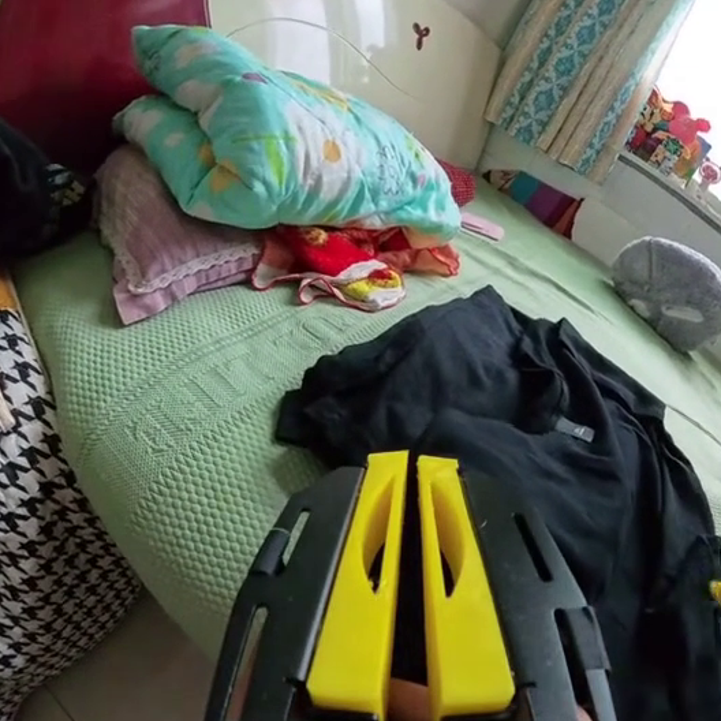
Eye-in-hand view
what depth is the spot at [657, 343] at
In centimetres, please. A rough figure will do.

roughly 79 centimetres

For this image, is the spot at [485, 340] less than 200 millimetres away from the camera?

no

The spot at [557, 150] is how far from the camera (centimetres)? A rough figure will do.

roughly 112 centimetres

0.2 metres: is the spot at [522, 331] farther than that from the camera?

yes

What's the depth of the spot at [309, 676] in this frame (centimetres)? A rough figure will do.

roughly 5 centimetres

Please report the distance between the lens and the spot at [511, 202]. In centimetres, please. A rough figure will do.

roughly 129 centimetres

